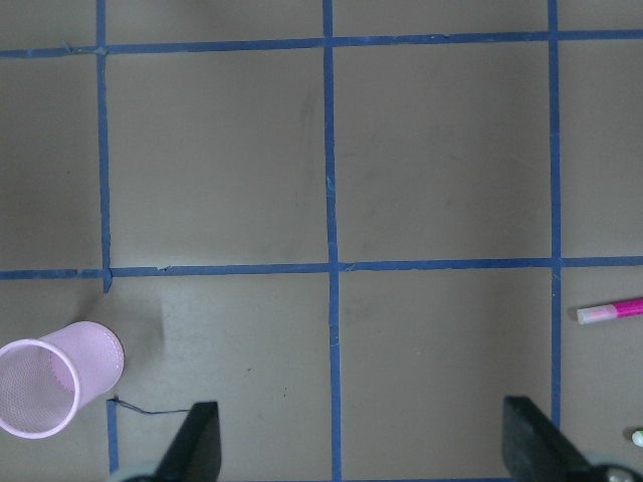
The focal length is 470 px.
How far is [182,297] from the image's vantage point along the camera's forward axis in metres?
0.508

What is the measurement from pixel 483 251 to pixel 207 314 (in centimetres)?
30.6

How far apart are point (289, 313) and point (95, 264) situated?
8.58 inches

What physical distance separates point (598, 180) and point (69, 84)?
1.887ft

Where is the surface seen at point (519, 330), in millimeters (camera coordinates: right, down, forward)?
(211, 97, 503)

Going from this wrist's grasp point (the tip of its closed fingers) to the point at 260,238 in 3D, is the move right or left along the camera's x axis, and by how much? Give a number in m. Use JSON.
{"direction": "left", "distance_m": 0.080}

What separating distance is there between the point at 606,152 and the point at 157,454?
0.586 metres

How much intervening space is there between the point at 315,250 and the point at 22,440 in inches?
15.35

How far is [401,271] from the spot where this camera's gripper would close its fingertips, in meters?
0.351

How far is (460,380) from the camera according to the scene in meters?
0.506

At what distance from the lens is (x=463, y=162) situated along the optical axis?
1.632ft

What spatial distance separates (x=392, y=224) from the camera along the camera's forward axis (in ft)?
1.645

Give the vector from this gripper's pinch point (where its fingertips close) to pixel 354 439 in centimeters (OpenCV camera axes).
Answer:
(2.2, 15.9, 35.0)

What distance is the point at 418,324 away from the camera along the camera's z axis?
50.5 centimetres

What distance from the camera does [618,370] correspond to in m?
0.502

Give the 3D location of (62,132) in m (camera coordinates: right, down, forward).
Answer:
(-0.282, -0.118, 0.504)

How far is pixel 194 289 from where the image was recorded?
0.508m

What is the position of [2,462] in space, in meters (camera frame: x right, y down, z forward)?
(-0.360, 0.248, 0.518)

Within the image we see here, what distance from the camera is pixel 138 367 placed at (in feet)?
1.679

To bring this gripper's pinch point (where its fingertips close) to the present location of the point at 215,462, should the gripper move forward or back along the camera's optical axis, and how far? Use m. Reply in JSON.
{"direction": "back", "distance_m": 0.021}

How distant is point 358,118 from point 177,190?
0.685 feet

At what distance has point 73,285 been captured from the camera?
0.510 meters
